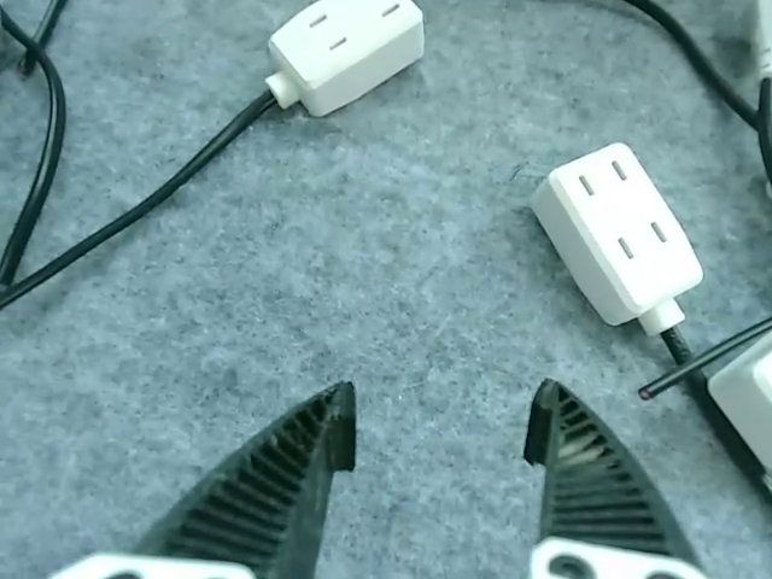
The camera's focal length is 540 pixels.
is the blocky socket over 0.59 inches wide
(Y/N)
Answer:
Y
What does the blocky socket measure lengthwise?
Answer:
About 2.3 inches
